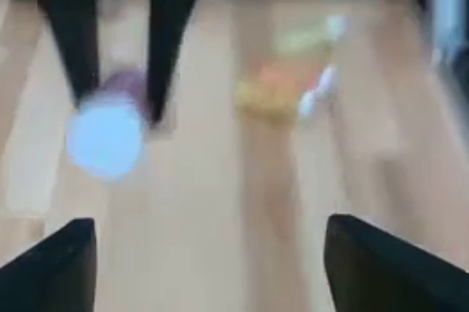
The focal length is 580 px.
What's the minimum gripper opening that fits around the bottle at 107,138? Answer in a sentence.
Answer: Width-wise, the bottle at 107,138 comes in at 2.7 centimeters.
